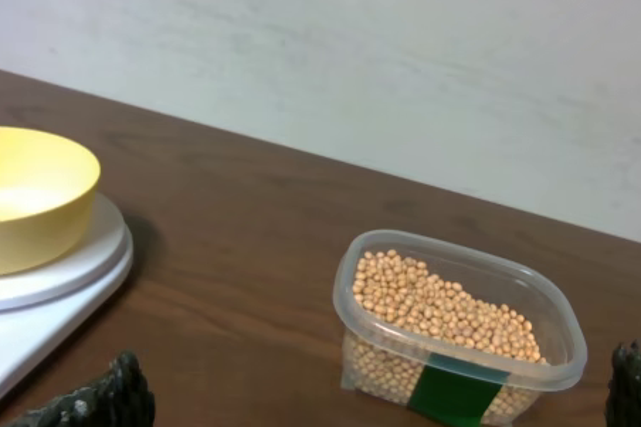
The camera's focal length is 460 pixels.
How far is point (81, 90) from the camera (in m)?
0.603
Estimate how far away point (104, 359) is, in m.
0.282
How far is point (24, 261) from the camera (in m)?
0.260
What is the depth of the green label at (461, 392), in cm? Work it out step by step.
Physical size ≈ 4.5 cm
Endpoints: (421, 374), (488, 404)
Size in the image = √((488 - 421)² + (404 - 374)²) = 73 px
Depth = focal length × physical size / size in the image = 460 × 4.5 / 73 = 28.4 cm
